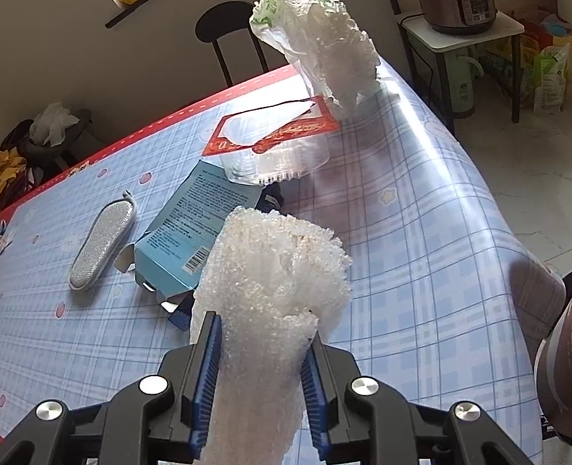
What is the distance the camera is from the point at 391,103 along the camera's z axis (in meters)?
0.360

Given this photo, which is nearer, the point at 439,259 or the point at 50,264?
the point at 439,259

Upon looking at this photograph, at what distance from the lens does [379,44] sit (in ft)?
4.193

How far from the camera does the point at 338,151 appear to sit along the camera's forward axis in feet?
1.223

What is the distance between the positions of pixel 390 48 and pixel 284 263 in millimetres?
1498

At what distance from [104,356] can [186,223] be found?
0.184 meters

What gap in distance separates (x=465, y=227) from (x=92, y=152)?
1613mm

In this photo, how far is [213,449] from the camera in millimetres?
112

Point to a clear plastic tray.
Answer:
[274, 155]

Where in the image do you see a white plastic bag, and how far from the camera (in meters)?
(325, 42), 0.300 meters

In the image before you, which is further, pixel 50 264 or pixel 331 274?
pixel 50 264

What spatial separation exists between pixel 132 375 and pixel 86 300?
167 mm

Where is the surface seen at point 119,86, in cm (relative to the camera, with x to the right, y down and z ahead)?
(-71.1, -63.9, 128.9)

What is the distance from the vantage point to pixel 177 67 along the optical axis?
126.9 cm

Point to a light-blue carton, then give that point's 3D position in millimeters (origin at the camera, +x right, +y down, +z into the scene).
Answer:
[195, 223], at (-97, -10, 366)

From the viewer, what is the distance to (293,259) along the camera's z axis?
0.354 feet

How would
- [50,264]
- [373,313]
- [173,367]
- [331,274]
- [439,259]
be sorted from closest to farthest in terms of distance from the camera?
[173,367], [331,274], [439,259], [373,313], [50,264]

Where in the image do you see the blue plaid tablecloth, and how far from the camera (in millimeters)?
(399, 251), 263 millimeters

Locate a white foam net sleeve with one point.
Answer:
(274,262)

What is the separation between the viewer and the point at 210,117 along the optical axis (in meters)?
0.552

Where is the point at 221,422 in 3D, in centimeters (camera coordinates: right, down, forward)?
(-2.1, 6.6, 10.7)

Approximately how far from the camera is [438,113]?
1314 mm
